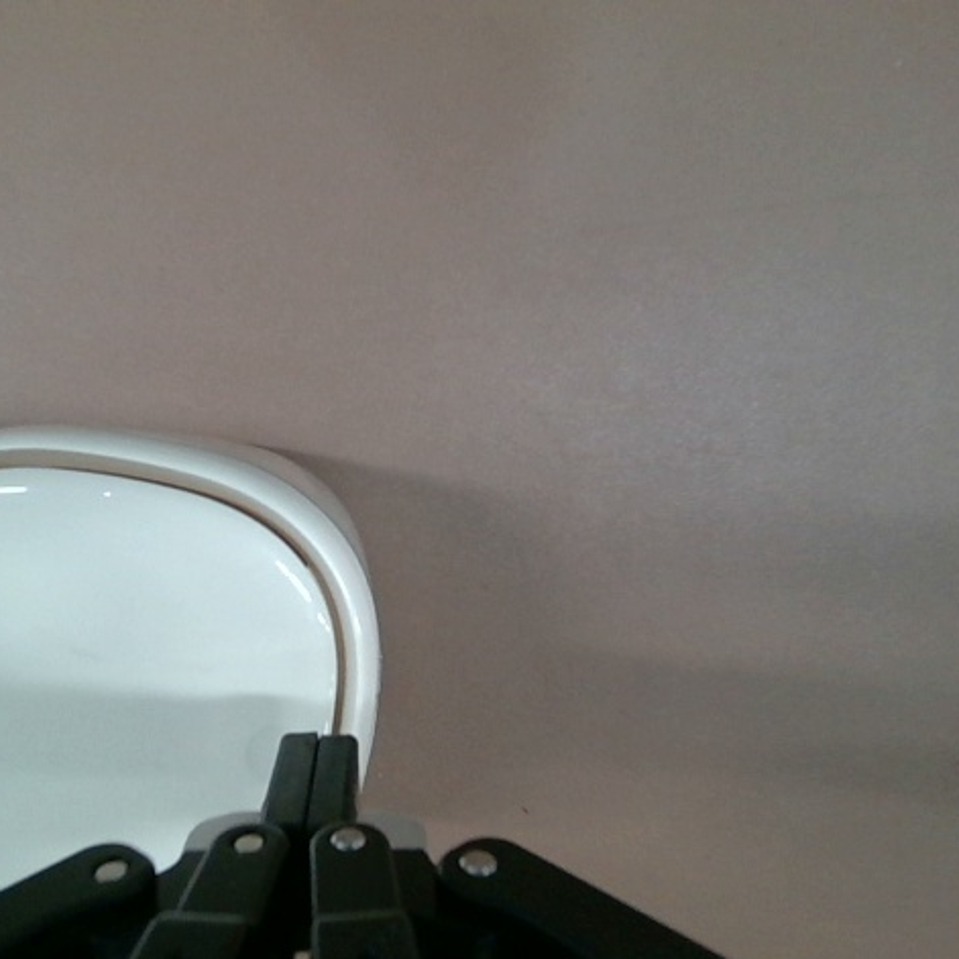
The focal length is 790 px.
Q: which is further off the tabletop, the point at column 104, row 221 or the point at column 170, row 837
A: the point at column 170, row 837
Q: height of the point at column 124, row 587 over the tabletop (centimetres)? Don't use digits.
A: thirteen centimetres
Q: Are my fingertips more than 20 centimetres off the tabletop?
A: no
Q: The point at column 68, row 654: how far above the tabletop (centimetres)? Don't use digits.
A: thirteen centimetres
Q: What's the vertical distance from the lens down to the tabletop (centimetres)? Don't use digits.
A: thirty centimetres
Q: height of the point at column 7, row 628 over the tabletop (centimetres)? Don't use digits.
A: thirteen centimetres
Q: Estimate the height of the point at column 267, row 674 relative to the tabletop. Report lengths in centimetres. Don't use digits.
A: thirteen centimetres
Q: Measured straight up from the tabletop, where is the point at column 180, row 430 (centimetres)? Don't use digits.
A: zero centimetres
